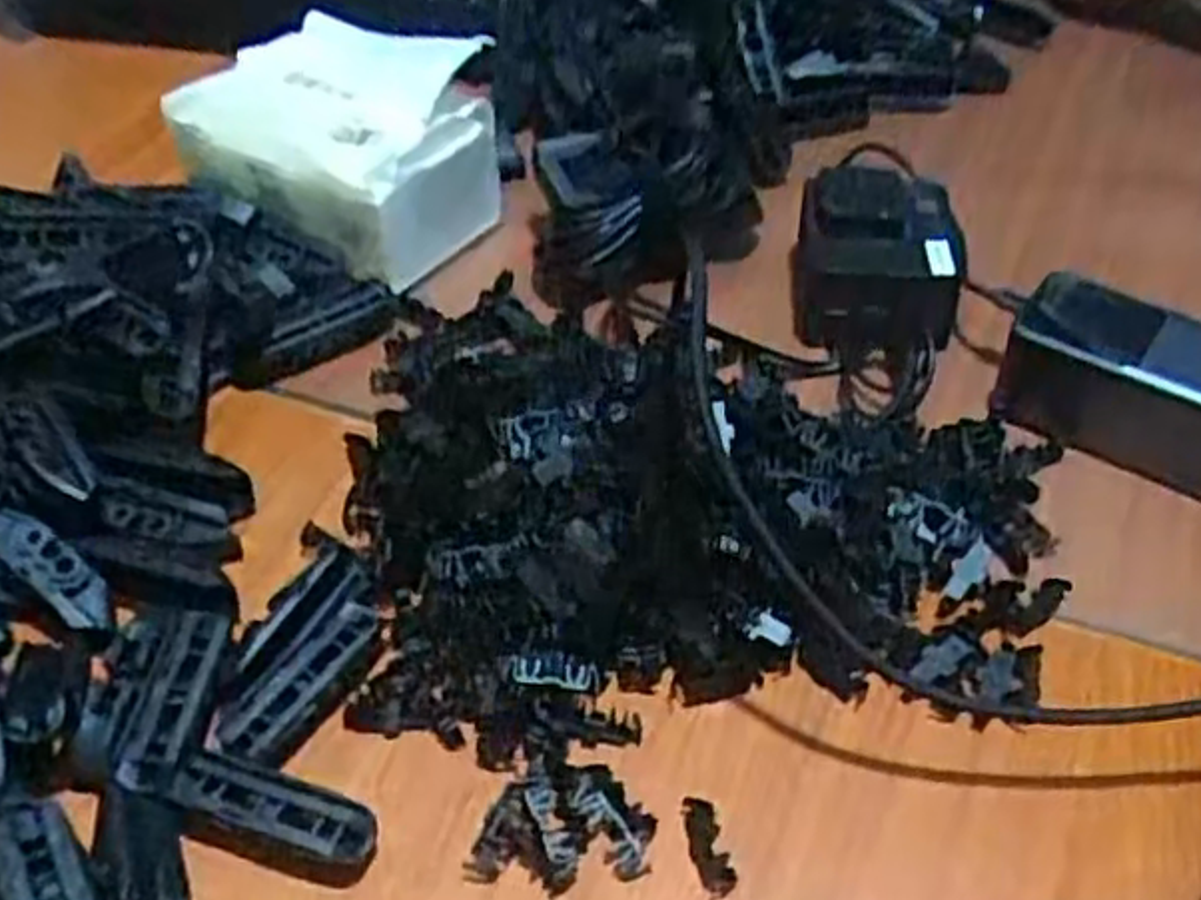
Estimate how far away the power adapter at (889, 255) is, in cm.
57.4
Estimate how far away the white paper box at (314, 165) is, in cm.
58.8
